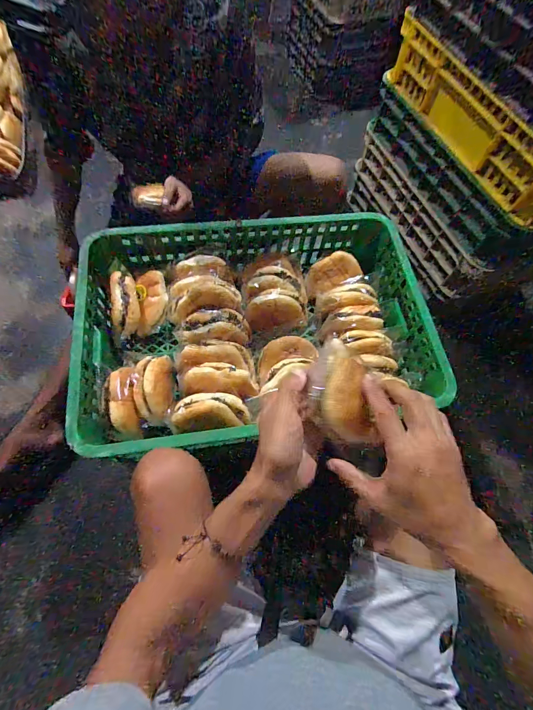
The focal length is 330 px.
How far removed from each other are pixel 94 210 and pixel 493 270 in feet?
2.892

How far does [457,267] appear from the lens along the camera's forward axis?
2.909 feet

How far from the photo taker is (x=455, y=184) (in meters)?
0.824

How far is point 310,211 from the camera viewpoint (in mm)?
806

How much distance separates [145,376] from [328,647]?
0.465m

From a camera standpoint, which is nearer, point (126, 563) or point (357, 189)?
point (126, 563)

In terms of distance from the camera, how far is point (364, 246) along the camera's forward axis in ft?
2.376

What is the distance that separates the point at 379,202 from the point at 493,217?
0.402m

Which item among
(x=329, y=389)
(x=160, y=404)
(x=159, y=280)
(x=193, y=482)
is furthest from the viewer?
(x=159, y=280)

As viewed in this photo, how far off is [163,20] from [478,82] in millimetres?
634

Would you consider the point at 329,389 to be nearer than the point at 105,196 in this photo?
Yes

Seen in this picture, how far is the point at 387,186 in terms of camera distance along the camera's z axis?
101.8 centimetres

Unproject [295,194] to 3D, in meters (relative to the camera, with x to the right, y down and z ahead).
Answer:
(0.070, -0.387, 0.795)

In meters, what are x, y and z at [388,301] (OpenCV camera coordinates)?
(0.260, -0.115, 0.704)

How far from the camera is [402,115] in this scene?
2.939 ft

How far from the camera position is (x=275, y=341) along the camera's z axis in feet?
2.136

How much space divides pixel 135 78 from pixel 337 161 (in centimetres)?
43.0

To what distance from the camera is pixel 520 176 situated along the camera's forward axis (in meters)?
0.677

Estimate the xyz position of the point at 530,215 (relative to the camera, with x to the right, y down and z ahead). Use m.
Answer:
(0.541, -0.287, 0.678)

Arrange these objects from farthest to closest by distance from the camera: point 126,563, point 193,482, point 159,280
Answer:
1. point 159,280
2. point 193,482
3. point 126,563

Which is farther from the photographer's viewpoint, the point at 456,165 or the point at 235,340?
the point at 456,165

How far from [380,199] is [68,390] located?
1050mm

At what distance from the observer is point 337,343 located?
0.324 meters
